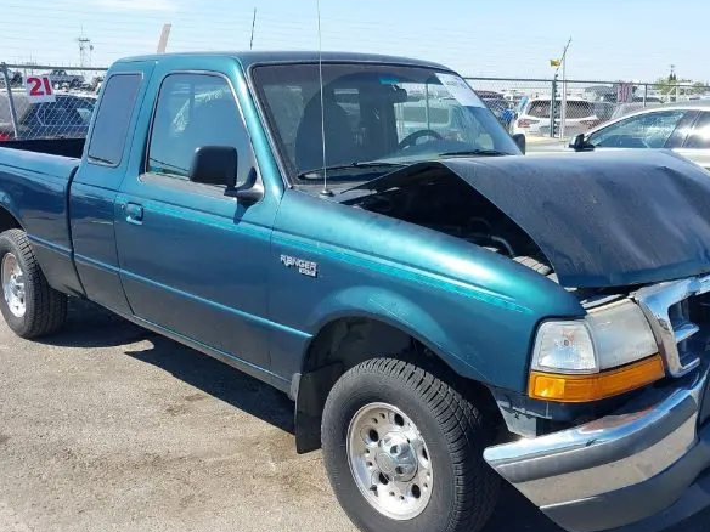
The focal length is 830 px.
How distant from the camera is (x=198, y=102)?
4343 millimetres

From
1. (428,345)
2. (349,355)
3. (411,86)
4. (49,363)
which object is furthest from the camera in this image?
(49,363)

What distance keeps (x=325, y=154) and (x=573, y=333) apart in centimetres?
168

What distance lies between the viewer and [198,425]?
15.2 feet

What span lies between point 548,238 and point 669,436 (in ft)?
2.58

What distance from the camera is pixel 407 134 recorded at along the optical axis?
4.39 m

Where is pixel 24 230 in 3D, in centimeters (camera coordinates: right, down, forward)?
(-228, -25, 588)

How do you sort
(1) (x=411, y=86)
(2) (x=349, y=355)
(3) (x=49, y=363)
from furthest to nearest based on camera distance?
(3) (x=49, y=363) > (1) (x=411, y=86) > (2) (x=349, y=355)

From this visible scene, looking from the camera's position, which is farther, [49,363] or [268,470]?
[49,363]

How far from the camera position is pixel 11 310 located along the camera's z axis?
251 inches

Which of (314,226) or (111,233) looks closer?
(314,226)

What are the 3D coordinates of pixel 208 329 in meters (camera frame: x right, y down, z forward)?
(-0.74, 0.32, 4.22)

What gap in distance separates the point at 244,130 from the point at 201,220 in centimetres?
48

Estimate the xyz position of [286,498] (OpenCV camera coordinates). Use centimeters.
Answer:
(-32, 107, 380)

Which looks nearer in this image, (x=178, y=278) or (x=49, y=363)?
(x=178, y=278)

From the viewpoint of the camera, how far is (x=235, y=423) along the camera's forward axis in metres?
4.67

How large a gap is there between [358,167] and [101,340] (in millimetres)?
3124

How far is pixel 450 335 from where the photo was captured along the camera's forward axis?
115 inches

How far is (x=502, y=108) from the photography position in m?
16.1

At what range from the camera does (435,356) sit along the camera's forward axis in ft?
10.6

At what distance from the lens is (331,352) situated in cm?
368

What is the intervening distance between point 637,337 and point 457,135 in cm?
201

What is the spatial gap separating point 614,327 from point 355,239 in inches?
41.7
